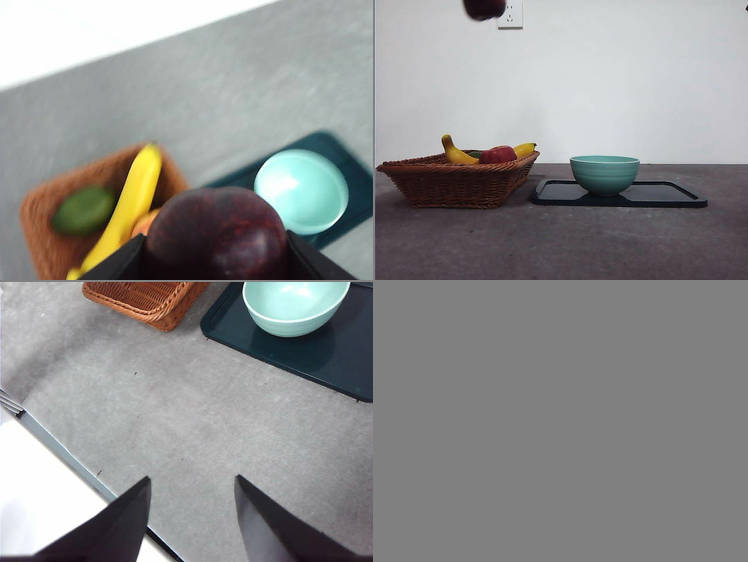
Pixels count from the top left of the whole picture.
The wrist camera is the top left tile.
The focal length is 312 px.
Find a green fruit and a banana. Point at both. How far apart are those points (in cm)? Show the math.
Green fruit: at (83, 209), depth ≈ 39.1 cm
Banana: at (128, 204), depth ≈ 39.2 cm
Gap in the image plane ≈ 5.6 cm
Depth gap = 39.2 - 39.1 = 0.1 cm
Straight-line distance = sqrt(gap in the image plane^2 + depth gap^2) = sqrt(5.6^2 + 0.1^2) = 5.6 cm
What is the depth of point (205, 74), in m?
0.619
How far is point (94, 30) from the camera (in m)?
0.575
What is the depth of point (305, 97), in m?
0.599
